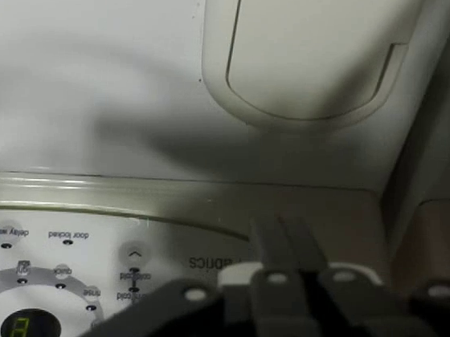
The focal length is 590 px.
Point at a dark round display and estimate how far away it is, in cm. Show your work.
Position in the image: (30, 330)
Endpoints: (0, 330), (61, 330)
Span in the image = 61 - 0 = 61 px
True span: about 3.5 cm
Distance = focal length * true span / span in the image = 590 * 3.5 / 61 = 33.9 cm
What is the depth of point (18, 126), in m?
0.373
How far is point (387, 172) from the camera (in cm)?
41.1
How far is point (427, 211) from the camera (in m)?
0.429
